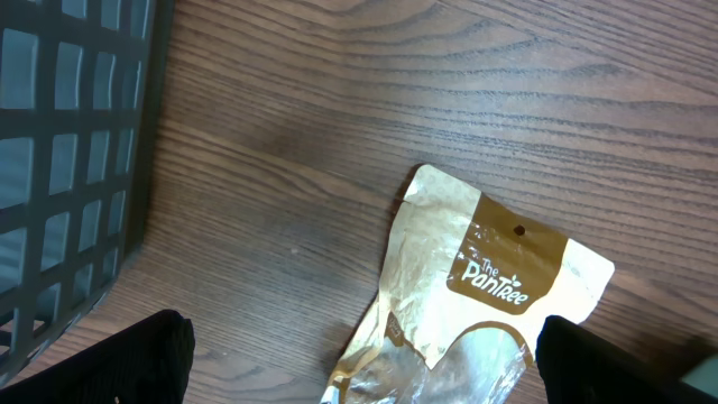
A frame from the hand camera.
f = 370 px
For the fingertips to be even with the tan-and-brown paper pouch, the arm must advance 0.113 m.
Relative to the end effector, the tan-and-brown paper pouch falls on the right.
